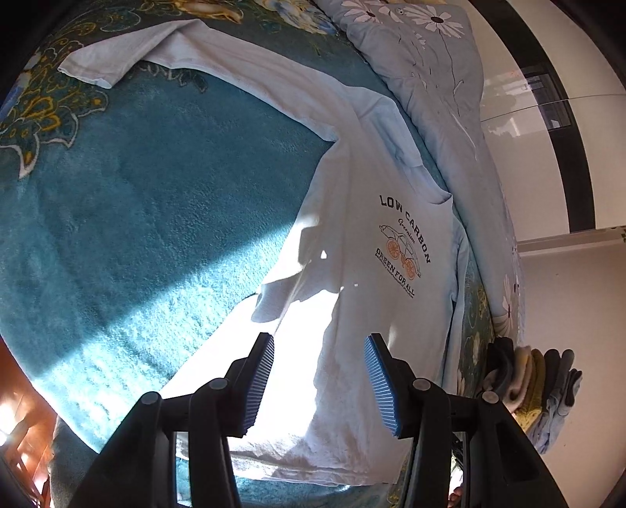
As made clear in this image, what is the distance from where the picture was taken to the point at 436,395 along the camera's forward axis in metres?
0.068

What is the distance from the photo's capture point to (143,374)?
0.372 feet

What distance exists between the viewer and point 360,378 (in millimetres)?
224

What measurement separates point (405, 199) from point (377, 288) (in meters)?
0.158

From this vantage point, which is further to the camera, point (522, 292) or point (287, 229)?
point (522, 292)

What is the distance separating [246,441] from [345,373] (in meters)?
0.111

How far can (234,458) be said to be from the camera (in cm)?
13.6

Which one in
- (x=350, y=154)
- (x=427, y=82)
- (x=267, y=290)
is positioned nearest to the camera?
(x=267, y=290)

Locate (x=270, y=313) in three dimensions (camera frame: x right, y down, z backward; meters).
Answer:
(-0.035, 0.029, -0.177)

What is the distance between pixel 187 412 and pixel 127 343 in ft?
0.280

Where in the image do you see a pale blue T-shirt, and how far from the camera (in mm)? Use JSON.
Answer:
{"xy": [368, 250], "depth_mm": 252}

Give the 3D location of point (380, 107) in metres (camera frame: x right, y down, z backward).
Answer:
(0.093, -0.243, -0.277)

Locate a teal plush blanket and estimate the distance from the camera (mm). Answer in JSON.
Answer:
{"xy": [149, 203], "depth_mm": 125}

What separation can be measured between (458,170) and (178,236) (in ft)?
1.758

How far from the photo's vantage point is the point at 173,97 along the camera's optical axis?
132mm

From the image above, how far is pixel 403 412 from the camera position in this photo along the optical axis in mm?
66

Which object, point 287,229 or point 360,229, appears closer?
point 287,229

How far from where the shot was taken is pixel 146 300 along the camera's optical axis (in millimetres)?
121

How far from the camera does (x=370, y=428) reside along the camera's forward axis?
0.225m
